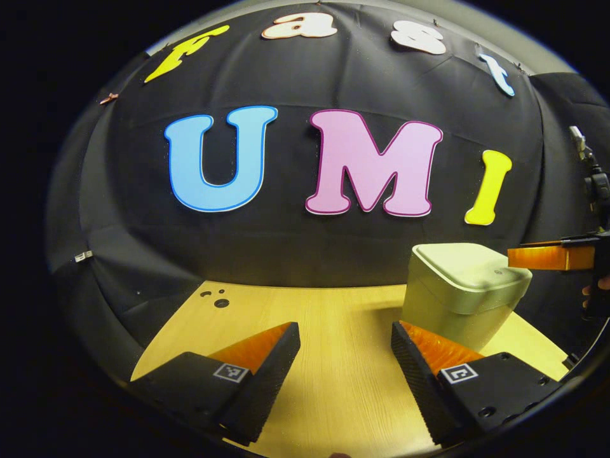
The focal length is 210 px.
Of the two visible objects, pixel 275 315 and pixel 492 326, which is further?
pixel 275 315

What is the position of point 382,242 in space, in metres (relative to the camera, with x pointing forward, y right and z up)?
(0.547, 0.221, -0.044)

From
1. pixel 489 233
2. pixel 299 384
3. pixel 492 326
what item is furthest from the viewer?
pixel 489 233

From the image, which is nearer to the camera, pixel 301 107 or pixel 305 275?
pixel 301 107

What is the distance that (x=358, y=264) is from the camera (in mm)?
586

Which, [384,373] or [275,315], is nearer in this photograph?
[384,373]

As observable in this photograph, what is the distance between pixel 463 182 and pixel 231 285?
865 mm

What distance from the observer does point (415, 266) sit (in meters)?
0.334

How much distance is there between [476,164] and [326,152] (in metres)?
0.449

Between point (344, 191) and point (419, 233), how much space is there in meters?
0.269

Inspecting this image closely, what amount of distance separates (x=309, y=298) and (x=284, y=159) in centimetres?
47.0

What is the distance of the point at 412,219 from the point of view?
1.666ft

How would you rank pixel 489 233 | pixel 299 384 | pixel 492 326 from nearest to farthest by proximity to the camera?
pixel 492 326 < pixel 299 384 < pixel 489 233

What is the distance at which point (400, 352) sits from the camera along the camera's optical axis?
103 mm

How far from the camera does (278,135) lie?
0.442 meters

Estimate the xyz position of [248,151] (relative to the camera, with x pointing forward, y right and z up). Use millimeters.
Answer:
(450, -145, 210)

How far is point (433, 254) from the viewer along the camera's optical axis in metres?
0.299

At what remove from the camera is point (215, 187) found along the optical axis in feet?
1.606

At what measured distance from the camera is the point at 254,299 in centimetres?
61.6

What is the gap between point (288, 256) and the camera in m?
0.591

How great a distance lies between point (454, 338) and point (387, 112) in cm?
56.6

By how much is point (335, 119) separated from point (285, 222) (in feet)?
1.060

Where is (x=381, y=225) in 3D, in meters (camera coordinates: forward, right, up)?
(0.523, 0.207, 0.012)
